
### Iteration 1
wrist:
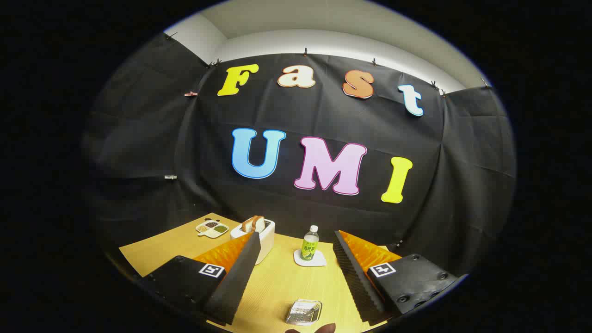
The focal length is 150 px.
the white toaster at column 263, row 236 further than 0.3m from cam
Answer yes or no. yes
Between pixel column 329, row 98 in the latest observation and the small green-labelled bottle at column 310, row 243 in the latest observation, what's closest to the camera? small green-labelled bottle at column 310, row 243 in the latest observation
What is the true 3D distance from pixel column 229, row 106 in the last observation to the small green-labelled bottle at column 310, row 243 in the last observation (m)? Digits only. 1.064

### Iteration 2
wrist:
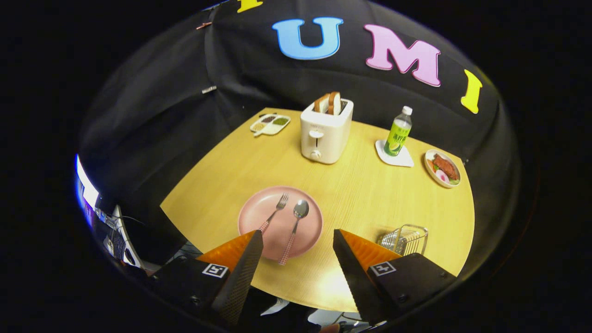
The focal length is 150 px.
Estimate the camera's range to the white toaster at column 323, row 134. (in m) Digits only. 0.405
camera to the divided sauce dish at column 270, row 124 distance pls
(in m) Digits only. 0.690
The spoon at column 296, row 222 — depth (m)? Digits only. 0.359
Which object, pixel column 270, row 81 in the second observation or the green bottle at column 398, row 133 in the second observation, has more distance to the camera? pixel column 270, row 81 in the second observation
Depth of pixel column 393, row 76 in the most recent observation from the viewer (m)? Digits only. 0.425
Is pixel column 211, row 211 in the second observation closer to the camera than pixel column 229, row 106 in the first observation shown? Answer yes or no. yes
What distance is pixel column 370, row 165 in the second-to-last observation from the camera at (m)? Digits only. 0.779
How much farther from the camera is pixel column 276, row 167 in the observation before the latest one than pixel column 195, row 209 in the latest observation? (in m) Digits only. 0.459
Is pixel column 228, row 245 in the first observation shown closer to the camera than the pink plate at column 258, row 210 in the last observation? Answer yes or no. yes
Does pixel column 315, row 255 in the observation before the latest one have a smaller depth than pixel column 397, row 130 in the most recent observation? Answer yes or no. no
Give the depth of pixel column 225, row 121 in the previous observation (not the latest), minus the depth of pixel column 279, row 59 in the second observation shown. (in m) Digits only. 0.320
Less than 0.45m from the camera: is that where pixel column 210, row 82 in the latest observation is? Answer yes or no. no
